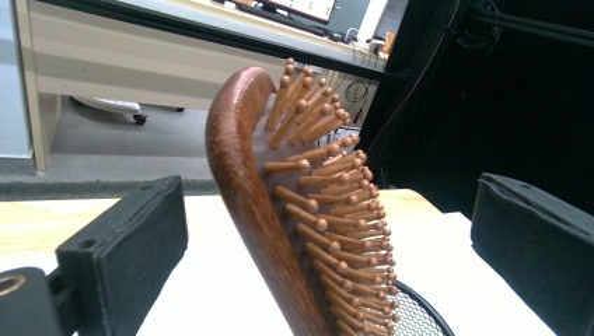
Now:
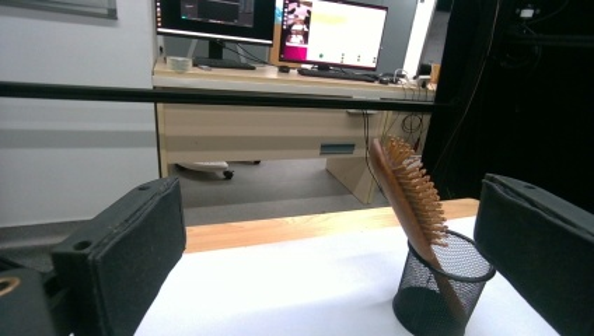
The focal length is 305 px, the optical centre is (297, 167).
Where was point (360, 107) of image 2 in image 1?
[301, 59]
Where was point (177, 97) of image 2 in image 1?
out of view
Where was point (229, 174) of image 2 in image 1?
[140, 118]
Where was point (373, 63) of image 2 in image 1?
[326, 15]
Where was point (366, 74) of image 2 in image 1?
[316, 27]
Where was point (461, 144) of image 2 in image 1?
[403, 122]
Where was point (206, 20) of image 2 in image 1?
out of view
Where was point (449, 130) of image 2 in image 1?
[393, 105]
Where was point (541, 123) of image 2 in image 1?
[483, 112]
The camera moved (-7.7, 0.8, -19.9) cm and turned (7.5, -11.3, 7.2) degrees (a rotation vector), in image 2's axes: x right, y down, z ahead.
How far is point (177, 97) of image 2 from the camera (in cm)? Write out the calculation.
Match in image 1: out of view, so can't triangulate
Depth by eye: about 100.6 cm
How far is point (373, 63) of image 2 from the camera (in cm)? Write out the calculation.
Match in image 1: (326, 15)
Lens distortion: small
Corrected for the turn = (326, 15) rotated by (-7.5, 11.3, -7.2) degrees = (368, 52)
Parallax in y = 52 - 63 = -11 px
Pixels from centre = 52 - 167 = -115 px
Depth = (focal length * move down - pixels from centre * move ahead) / parallax = (305 * 0.8 - (-115) * (-19.9)) / (-11) = (244 - 2288.5) / (-11) = -2044.5 / (-11) = 185.9 cm
